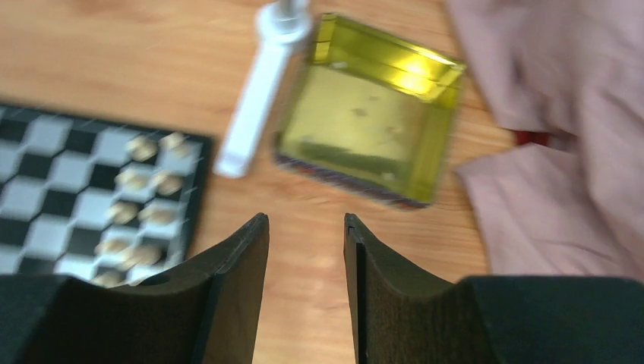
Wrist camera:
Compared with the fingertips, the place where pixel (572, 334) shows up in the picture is lower.
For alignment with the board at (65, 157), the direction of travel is left.
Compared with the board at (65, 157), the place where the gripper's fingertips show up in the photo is lower.
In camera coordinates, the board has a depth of 12.4 inches.
